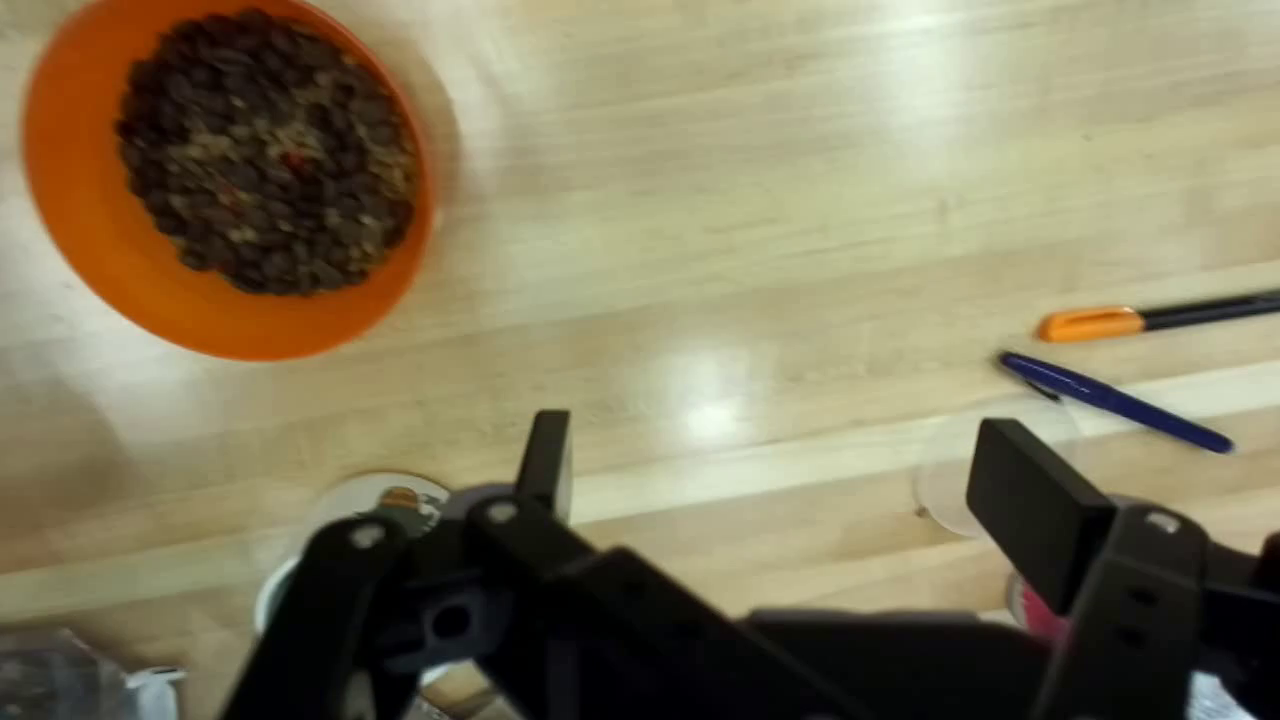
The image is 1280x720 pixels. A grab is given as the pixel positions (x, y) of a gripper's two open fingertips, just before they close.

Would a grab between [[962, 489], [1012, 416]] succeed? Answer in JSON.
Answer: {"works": false, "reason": "misses"}

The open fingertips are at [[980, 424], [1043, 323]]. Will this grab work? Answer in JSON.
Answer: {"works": false, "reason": "off_balance"}

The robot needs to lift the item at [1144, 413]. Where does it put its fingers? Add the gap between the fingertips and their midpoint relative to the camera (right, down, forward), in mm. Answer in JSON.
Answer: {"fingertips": [[1095, 427], [1136, 370]], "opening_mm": 32, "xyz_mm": [224, 18, 348]}

